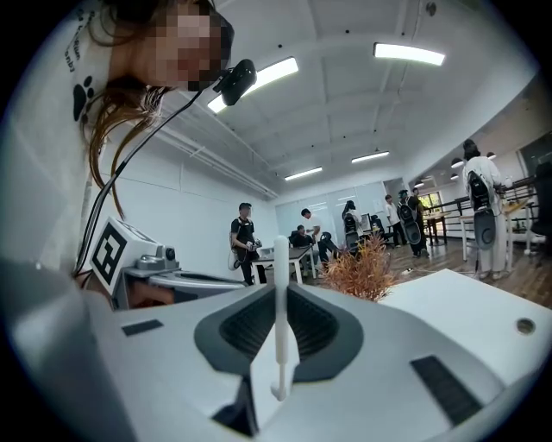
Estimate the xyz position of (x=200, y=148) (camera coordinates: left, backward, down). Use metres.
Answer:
(1.378, -1.934, -1.231)

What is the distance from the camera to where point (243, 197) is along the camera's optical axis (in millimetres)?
3889

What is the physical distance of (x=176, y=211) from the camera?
197.6 cm

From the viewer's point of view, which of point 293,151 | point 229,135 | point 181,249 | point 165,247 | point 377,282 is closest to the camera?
point 165,247

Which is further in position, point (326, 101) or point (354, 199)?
point (354, 199)

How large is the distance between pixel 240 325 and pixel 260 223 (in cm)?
446.8

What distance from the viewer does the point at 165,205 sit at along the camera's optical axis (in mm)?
1795

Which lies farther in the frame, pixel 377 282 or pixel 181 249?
pixel 181 249

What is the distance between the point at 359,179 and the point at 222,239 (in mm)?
5003

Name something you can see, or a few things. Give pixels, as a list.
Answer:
- white toothbrush (279,346)

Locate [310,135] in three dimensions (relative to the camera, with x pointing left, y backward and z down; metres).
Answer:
(-0.922, -3.398, -2.431)

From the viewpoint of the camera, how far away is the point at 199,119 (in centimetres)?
207.3

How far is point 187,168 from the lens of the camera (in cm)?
225.3

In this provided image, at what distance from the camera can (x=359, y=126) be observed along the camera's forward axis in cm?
304.7

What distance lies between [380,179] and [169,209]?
627.1cm

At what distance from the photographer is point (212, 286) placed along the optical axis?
120 millimetres

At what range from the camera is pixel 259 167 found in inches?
175.53

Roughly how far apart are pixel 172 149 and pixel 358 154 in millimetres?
5896
